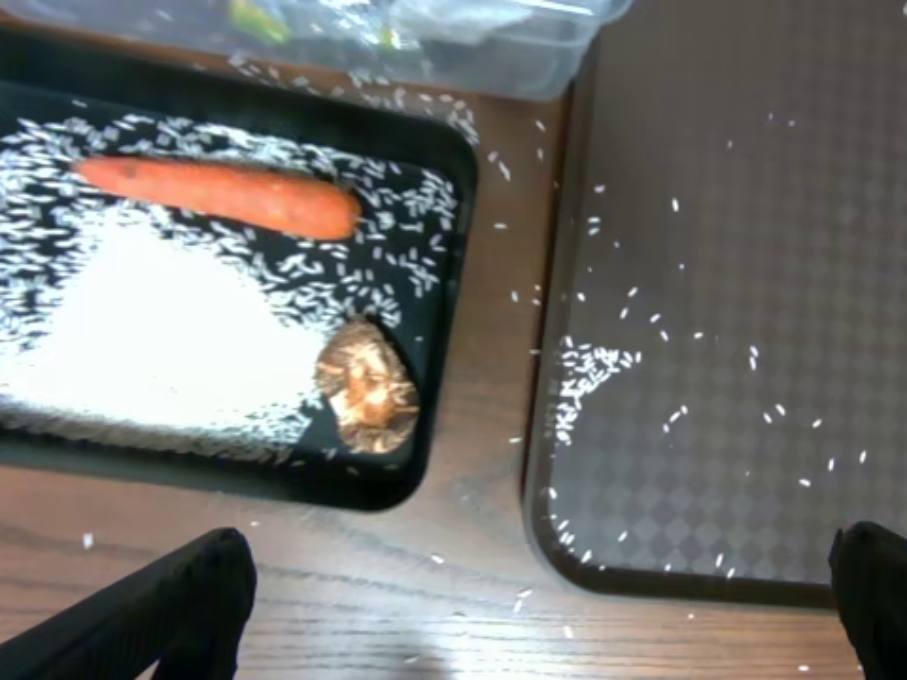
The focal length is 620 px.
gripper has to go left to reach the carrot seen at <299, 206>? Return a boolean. true
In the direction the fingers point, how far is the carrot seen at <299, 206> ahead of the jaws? 8.6 inches
